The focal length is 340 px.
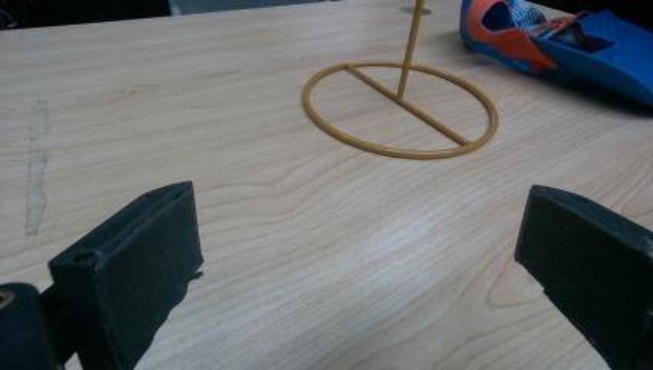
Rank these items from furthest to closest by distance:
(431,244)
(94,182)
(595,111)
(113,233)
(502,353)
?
(595,111) → (94,182) → (431,244) → (502,353) → (113,233)

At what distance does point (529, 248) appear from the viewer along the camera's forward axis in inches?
3.54

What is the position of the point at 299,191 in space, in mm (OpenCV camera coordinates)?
(-16, 4, 195)

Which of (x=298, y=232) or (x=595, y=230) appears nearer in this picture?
(x=595, y=230)

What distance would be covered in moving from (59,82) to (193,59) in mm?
113

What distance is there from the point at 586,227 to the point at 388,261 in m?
0.098

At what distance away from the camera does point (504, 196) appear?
0.661 ft

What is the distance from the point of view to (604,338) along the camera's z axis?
6.9 cm

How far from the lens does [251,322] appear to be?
0.446 feet

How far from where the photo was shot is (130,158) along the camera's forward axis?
0.692 ft

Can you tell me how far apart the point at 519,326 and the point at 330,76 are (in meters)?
0.252

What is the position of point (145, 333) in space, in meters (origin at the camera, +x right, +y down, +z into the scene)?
(-0.036, 0.029, 0.066)

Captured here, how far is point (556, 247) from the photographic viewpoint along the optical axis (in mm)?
81

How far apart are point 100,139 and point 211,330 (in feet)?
0.546

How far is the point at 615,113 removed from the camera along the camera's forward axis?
292 mm

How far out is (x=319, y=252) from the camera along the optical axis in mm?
164

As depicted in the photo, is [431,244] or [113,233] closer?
[113,233]

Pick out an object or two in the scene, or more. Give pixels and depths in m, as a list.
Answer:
- cap [572, 40]: 0.325 m
